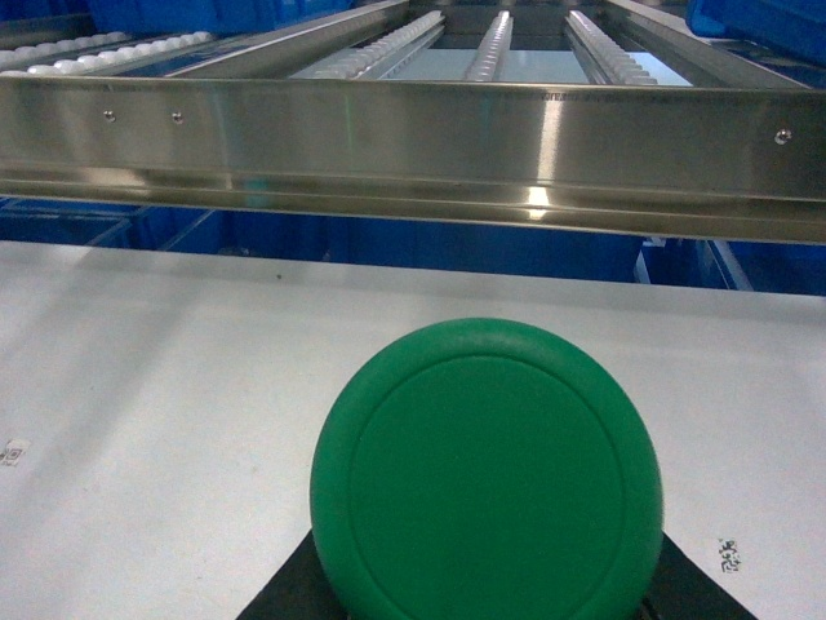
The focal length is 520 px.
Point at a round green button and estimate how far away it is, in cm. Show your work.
Location: (485, 483)
Opposite edges: (312, 469), (657, 469)
Apparent span = 657 - 312 = 345 px
Real span ~ 4.4 cm
Distance = focal length * real span / apparent span = 520 * 4.4 / 345 = 6.6 cm
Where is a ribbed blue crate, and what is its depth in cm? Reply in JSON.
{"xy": [790, 26], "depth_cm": 39.6}
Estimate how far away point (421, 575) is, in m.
0.062
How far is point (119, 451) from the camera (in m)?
0.353
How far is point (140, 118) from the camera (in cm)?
38.1
